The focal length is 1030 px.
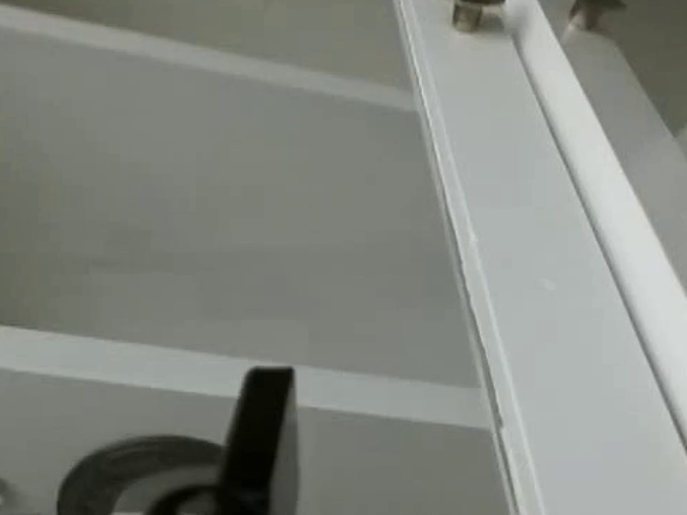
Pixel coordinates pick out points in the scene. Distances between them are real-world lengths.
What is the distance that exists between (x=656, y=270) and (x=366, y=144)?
1.358 ft

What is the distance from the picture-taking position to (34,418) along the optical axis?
444mm

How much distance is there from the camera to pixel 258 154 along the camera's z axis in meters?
0.743

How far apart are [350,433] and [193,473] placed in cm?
7.2

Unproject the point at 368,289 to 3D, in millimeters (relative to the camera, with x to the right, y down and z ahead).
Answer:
(21, 26, 819)

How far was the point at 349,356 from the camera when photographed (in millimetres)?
862

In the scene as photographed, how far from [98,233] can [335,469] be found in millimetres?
374

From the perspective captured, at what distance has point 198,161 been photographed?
746 mm

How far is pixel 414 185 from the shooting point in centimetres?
75.8

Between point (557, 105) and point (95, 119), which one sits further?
point (95, 119)

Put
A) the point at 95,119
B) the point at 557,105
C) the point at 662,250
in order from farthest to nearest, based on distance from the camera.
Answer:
the point at 95,119, the point at 557,105, the point at 662,250

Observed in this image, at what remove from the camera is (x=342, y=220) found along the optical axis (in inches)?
30.66

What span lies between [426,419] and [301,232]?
347 mm

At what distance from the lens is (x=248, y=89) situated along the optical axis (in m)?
0.711

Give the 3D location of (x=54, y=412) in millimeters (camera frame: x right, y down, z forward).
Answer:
(-122, 66, 442)

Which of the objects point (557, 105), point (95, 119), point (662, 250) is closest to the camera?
point (662, 250)

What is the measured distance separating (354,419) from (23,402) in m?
0.140

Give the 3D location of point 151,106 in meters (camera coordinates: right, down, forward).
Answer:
(-0.131, -0.104, 0.718)

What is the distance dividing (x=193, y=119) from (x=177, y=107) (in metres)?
0.014

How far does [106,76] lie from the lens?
705 millimetres

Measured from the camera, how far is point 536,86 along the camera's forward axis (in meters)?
0.492

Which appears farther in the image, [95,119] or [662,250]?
[95,119]
